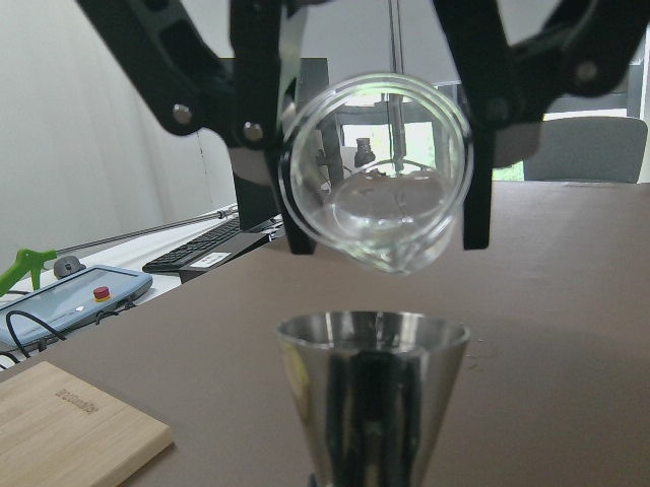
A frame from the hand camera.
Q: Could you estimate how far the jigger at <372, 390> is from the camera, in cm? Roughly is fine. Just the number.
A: 11
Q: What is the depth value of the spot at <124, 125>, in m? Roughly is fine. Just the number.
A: 2.52
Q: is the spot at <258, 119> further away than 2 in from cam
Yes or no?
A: Yes
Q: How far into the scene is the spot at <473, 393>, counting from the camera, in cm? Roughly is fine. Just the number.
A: 43
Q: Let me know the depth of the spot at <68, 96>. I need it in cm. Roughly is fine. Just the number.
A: 247
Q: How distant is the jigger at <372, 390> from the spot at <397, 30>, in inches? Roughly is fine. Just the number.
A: 49
